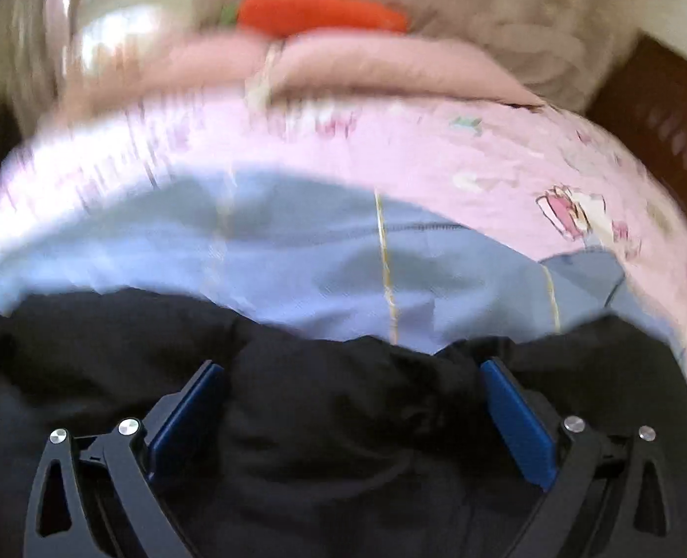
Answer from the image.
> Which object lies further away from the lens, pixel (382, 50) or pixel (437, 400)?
Pixel (382, 50)
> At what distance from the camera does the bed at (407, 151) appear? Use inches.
15.2 inches
